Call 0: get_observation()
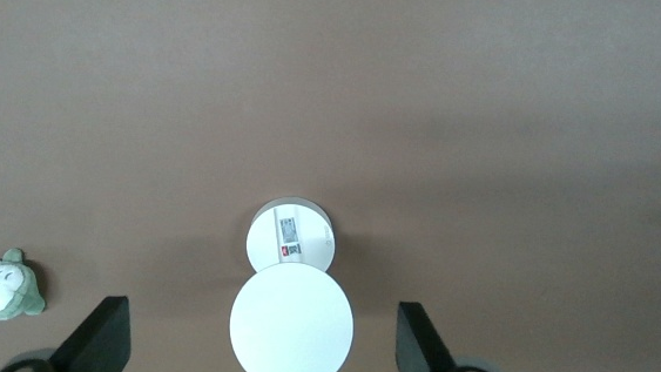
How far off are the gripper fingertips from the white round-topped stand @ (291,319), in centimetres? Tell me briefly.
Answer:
Around 29 centimetres, I'd say.
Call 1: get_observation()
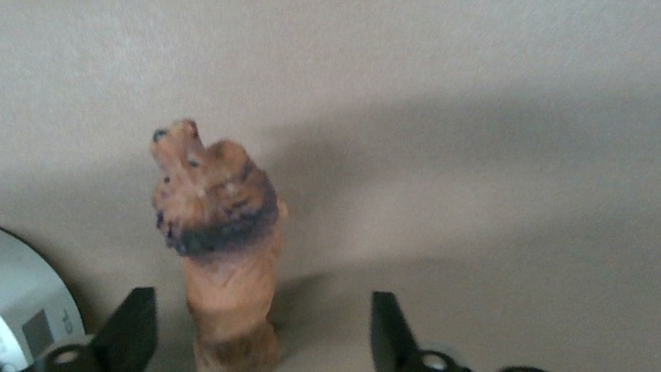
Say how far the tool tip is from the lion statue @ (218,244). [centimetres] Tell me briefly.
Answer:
Distance is 6 centimetres.
